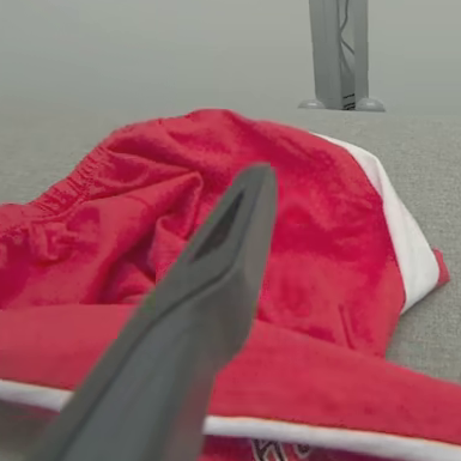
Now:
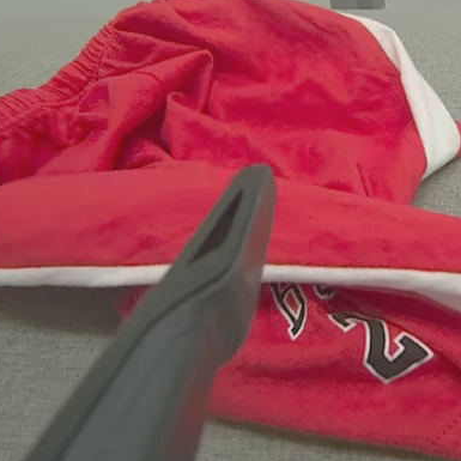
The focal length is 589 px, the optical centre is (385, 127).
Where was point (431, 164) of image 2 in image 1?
[410, 298]
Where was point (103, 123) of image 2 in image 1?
[90, 247]
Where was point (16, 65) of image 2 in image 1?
[2, 161]
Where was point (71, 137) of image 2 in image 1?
[52, 252]
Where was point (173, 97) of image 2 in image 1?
[161, 223]
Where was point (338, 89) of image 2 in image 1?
[322, 215]
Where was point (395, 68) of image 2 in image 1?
[378, 196]
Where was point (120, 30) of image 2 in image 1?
[113, 152]
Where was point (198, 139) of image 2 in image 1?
hidden
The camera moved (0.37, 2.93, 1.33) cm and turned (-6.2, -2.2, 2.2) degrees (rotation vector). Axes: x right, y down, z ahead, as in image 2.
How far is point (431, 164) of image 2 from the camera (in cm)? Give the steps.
In image 1: (410, 298)
Lens distortion: small
Corrected for the turn = (410, 298) rotated by (6.2, 2.2, -2.2) degrees = (437, 230)
Shift in y = 230 − 164 = 66 px
Pixels from centre = 230 − 127 = 103 px
Depth = (focal length × move down − pixels from centre × move ahead) / shift = (589 × 2.93 − 103 × 1.33) / 66 = (1725.77 − 136.99) / 66 = 1588.78 / 66 = 24.1 cm
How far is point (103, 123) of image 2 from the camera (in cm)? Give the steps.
In image 1: (90, 247)
Lens distortion: small
Corrected for the turn = (90, 247) rotated by (6.2, 2.2, -2.2) degrees = (126, 191)
Shift in y = 191 − 123 = 68 px
Pixels from centre = 191 − 127 = 64 px
Depth = (focal length × move down − pixels from centre × move ahead) / shift = (589 × 2.93 − 64 × 1.33) / 68 = (1725.77 − 85.12) / 68 = 1640.65 / 68 = 24.1 cm
